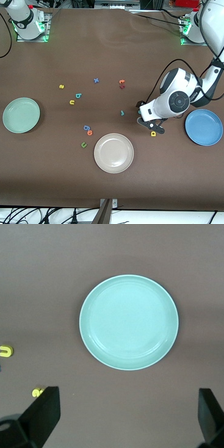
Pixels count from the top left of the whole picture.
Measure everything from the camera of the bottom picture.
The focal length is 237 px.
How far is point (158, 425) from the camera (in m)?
0.546
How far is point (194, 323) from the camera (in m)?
0.502
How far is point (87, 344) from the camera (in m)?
0.482
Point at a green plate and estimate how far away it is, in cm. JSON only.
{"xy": [129, 322], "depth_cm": 49.3}
